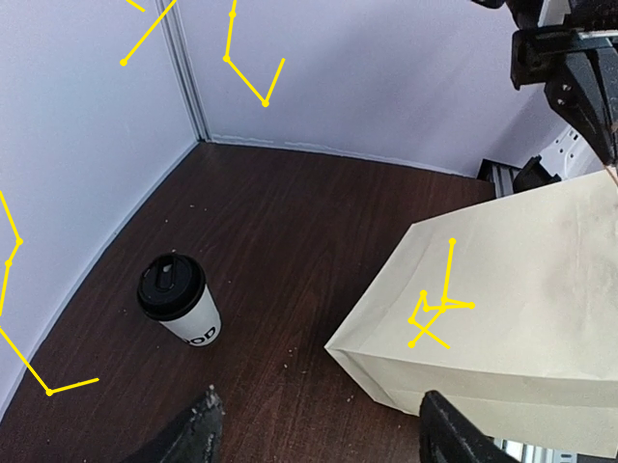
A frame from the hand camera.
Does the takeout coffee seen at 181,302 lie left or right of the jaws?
left
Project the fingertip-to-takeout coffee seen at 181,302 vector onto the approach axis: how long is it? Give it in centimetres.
20.7
